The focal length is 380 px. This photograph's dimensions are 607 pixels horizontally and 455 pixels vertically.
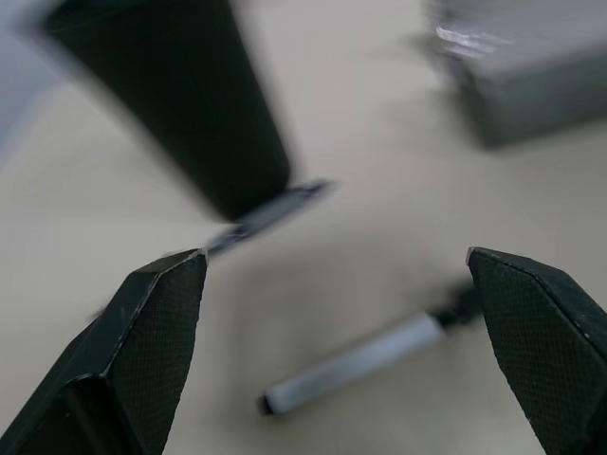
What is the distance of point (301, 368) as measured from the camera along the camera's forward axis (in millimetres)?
142

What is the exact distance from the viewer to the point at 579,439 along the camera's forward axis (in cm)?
6.0

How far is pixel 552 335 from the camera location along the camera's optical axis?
0.066 meters

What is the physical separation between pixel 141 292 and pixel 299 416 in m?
0.086

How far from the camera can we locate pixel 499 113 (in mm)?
174

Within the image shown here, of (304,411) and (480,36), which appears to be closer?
(304,411)

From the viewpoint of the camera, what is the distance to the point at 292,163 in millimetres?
224

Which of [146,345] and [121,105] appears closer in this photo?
[146,345]

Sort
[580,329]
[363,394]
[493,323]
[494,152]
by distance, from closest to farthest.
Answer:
[580,329], [493,323], [363,394], [494,152]

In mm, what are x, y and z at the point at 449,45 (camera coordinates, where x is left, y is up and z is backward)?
(-79, 102, -204)

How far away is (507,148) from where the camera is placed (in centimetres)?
18.4

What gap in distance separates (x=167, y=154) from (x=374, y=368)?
136mm

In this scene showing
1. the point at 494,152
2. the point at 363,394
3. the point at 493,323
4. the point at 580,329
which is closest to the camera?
the point at 580,329

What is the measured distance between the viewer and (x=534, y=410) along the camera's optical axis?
0.073 metres

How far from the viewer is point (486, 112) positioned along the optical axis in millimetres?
174

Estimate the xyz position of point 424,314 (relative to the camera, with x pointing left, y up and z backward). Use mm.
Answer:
(-45, -31, -140)

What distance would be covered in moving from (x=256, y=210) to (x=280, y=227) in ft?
0.072

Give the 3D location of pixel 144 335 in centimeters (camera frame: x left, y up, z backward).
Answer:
(2.8, -1.8, -6.5)

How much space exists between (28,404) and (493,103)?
0.631 ft

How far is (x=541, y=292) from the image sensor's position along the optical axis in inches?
2.75

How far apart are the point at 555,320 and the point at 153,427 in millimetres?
74

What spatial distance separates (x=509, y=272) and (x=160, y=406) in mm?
76

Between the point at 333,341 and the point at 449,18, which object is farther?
the point at 449,18
